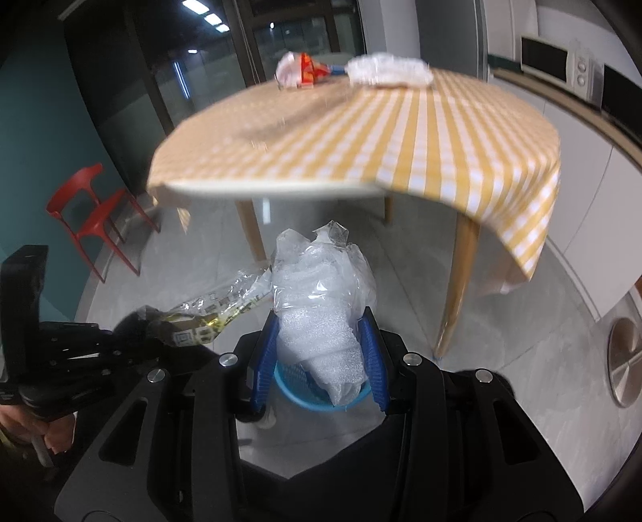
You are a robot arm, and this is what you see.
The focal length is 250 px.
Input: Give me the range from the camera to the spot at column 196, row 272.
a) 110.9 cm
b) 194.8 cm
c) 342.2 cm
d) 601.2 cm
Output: a
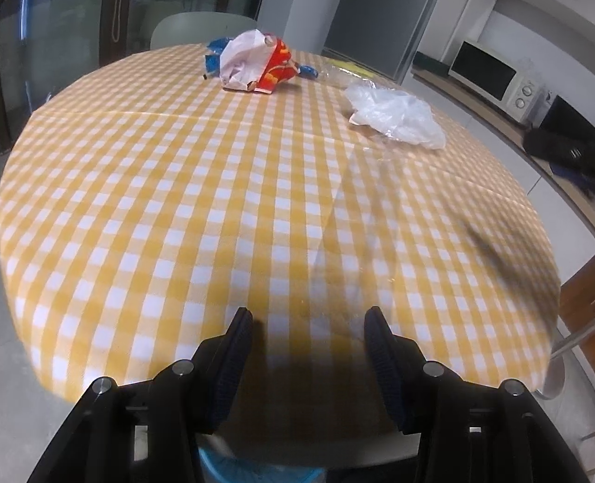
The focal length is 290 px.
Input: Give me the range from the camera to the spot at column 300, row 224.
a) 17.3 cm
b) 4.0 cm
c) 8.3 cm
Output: a
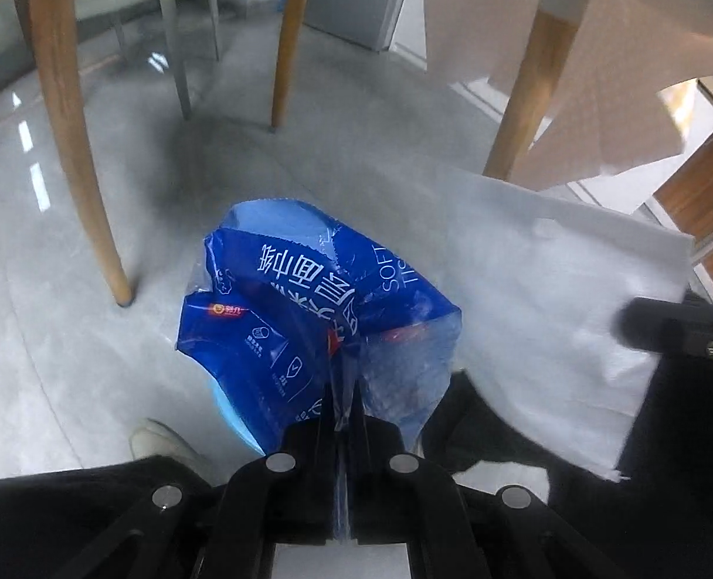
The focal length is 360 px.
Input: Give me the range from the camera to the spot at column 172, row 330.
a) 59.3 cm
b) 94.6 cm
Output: a
